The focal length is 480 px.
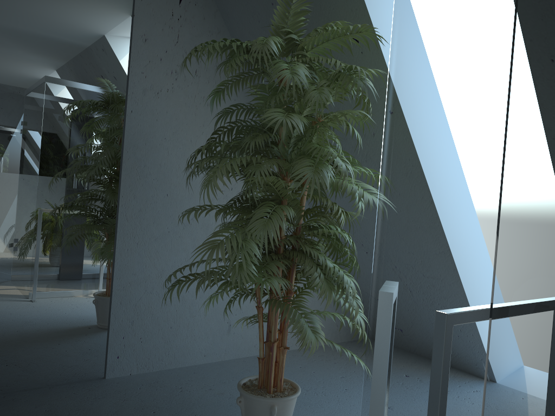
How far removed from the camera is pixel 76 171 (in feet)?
8.56

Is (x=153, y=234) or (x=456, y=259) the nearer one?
(x=456, y=259)

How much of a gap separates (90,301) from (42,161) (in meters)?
0.81

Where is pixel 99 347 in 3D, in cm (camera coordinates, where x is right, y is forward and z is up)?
(-101, 274, -79)

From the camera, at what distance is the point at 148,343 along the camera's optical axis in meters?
2.90

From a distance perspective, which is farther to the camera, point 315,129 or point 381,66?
point 381,66

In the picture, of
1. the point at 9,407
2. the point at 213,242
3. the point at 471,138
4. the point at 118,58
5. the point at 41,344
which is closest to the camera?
the point at 471,138

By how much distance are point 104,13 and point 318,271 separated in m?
1.88

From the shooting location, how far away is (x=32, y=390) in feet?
8.25

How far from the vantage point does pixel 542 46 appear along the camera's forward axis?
437mm

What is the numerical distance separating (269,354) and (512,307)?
5.90 ft

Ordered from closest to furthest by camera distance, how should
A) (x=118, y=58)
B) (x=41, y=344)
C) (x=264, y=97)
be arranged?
(x=264, y=97), (x=41, y=344), (x=118, y=58)

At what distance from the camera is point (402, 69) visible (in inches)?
18.6

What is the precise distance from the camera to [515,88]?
443 mm

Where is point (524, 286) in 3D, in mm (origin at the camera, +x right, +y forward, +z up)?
(225, 437, -71)

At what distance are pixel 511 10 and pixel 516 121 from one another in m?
0.10

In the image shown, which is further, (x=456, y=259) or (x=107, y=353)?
(x=107, y=353)

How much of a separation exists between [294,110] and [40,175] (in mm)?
1406

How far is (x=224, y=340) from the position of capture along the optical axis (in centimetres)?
322

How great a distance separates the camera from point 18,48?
7.91 feet

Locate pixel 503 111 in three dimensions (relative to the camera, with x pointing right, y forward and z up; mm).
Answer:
(210, 445, 89)

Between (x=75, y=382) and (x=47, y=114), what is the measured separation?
147 centimetres

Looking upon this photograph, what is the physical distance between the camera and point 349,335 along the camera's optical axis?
396 cm
